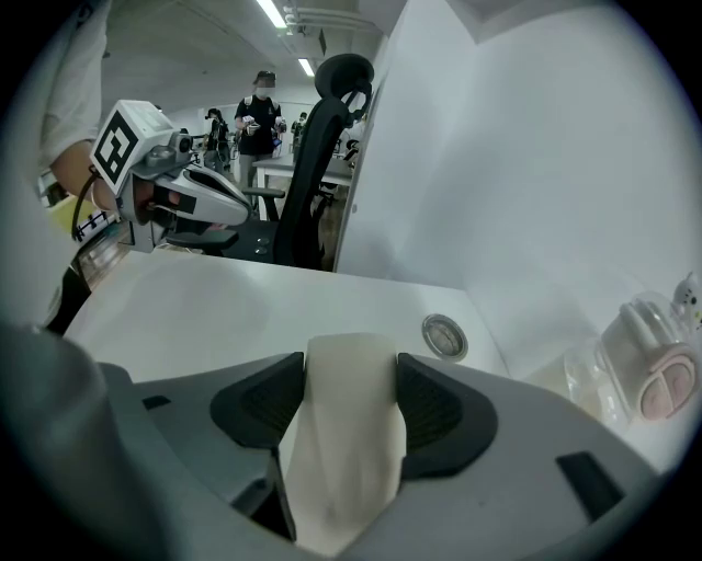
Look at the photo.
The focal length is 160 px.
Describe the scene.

A gripper works over a white table beside a white wall or partition, with a round metallic fitting on the tabletop and some pale items at the right. Another handheld device with a black-and-white marker is at the left. Behind the table are a black office chair and people standing in a room with ceiling lights.

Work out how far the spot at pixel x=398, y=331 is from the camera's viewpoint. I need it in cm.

Approx. 18.1 centimeters.

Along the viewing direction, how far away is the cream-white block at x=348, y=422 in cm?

Approx. 6.9 centimeters.

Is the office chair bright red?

No, the office chair is black.

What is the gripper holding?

The gripper is holding a smooth, off-white object between its dark finger pads.

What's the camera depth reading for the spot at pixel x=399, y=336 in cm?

Approx. 17.5 centimeters.

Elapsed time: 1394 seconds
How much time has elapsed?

1394 seconds have elapsed.

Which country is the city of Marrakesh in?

Marrakesh is in Morocco.

